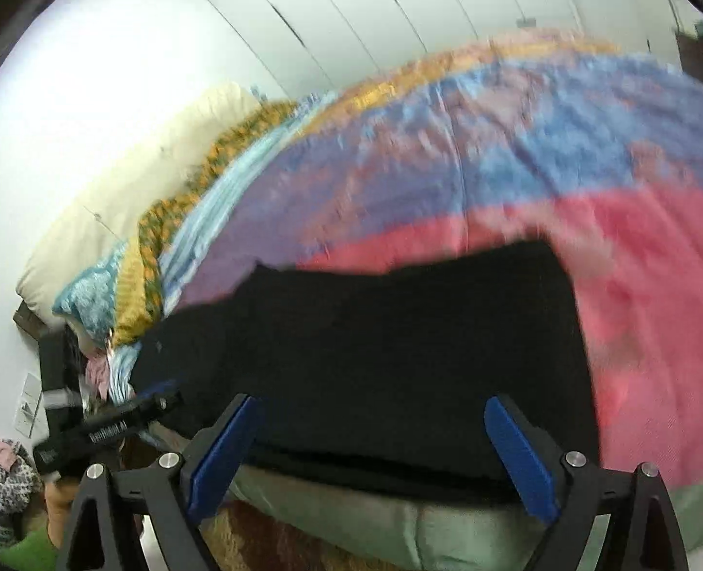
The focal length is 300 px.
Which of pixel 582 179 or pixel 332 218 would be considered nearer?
pixel 582 179

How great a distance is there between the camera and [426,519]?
11.7cm

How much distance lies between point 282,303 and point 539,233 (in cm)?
25.9

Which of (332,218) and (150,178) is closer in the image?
(332,218)

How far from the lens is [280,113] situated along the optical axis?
4.612ft

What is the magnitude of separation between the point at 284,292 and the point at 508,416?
10.72 inches

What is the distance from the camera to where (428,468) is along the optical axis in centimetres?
12.5

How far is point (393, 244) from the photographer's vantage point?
31.3 centimetres

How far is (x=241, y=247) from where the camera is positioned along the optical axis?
0.574 meters

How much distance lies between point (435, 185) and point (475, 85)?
40.4 centimetres

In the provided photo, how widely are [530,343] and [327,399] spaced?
14.0 cm

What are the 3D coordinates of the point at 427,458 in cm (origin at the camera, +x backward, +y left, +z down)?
(-13.0, -3.8, 8.7)

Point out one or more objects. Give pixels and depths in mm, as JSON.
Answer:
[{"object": "pants", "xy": [390, 359], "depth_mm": 197}, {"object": "patterned rug", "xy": [293, 558], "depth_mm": 516}, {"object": "cream pillow", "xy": [138, 175], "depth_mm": 966}]

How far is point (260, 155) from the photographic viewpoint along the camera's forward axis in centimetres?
102.9

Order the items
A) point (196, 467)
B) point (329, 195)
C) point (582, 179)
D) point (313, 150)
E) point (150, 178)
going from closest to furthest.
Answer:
point (196, 467), point (582, 179), point (329, 195), point (313, 150), point (150, 178)

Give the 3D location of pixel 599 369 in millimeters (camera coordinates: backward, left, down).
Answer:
(-115, -133, 42)

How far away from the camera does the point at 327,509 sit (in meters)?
0.155

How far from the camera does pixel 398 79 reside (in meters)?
0.957
